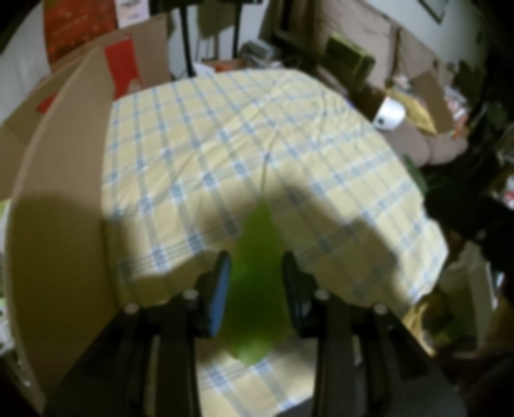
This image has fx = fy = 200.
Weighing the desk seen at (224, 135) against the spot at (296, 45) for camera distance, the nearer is the desk seen at (224, 135).
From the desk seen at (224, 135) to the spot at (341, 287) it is 17.6 centimeters.
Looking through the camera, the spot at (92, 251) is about 9.7 centimeters away.
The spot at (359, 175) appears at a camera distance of 19.0 centimeters.
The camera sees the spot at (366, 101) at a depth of 38.5 centimeters.
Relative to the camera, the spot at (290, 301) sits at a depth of 8.4 centimeters.
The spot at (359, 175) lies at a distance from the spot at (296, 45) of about 67.1 centimeters.
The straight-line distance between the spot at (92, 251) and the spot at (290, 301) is 12.7 centimeters.
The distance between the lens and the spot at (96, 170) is 13.5 centimeters.
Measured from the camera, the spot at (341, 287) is 13.1 centimeters away.
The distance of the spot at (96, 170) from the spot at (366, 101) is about 54.0 centimeters.
